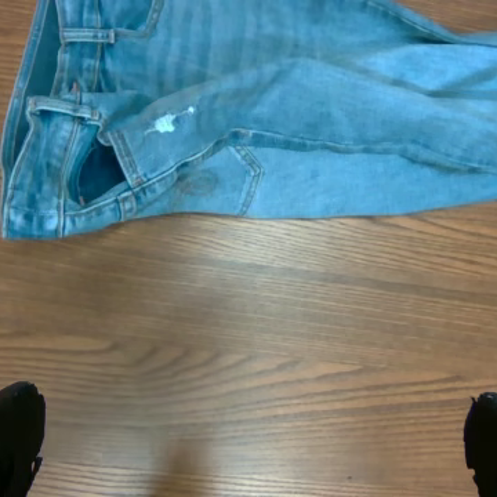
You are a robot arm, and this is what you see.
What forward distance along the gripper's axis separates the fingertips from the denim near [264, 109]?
roughly 34.0 cm

